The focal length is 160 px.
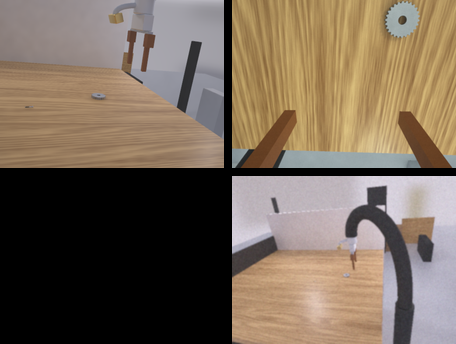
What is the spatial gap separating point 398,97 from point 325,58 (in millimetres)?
140

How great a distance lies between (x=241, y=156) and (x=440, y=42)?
1.622 meters

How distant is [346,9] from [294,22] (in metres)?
0.075

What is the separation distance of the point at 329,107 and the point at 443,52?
0.204 m

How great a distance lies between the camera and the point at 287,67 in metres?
0.246

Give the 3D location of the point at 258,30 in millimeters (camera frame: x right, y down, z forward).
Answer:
(-125, -78, 225)

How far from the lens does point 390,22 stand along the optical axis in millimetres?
213

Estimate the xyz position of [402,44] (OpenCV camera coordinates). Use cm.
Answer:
(8.8, -6.0, 23.3)

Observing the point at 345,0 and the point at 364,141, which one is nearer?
the point at 345,0

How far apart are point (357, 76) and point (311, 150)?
17.8 cm

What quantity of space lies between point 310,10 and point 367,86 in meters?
0.146

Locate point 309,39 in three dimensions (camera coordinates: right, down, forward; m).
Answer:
(-0.051, -0.066, 0.230)

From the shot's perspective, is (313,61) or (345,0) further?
(313,61)

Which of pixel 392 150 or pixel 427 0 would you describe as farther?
pixel 392 150

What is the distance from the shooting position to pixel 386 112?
0.278 metres

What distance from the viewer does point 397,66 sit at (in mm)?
246

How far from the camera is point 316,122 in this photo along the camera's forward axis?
0.937 ft

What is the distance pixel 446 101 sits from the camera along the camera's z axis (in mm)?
270

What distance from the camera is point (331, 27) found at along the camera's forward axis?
22.4 cm

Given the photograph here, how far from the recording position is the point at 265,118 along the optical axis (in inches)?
11.14

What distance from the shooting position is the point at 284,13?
0.216m
